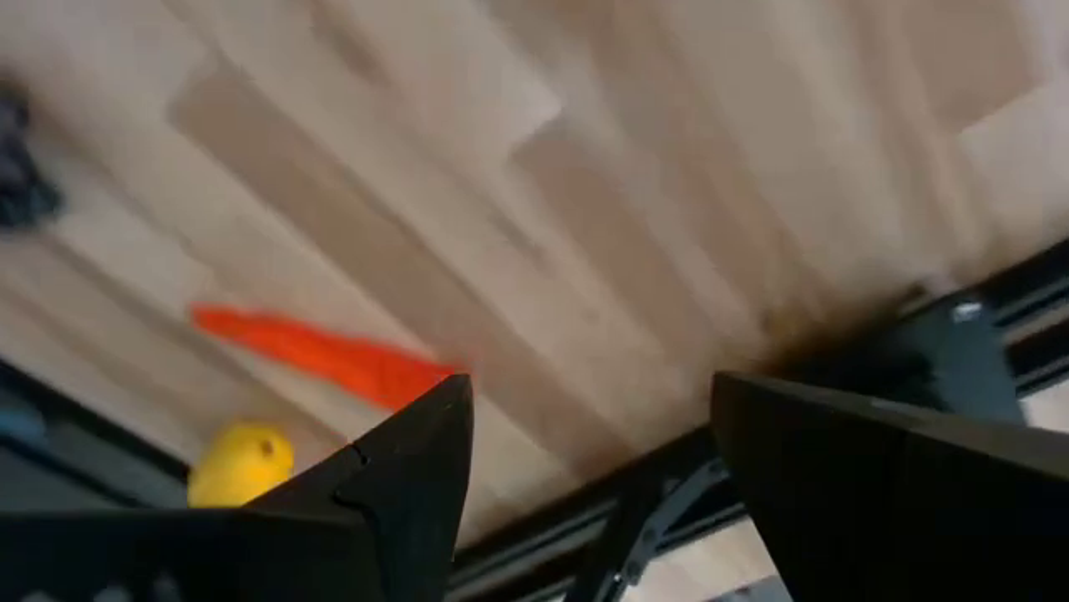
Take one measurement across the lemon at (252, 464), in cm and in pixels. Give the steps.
Actual size: about 5.3 cm
Edges: (196, 464), (293, 464)
Size in pixels = 293 - 196 = 97 px
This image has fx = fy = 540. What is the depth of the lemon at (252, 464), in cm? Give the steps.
Depth = focal length * actual size / size in pixels = 540 * 5.3 / 97 = 29.5 cm
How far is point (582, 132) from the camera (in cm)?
23.3
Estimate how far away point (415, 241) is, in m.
0.259
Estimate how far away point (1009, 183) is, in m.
0.251
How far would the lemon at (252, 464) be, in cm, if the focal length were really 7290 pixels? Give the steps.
Depth = focal length * actual size / size in pixels = 7290 * 5.3 / 97 = 398.3 cm
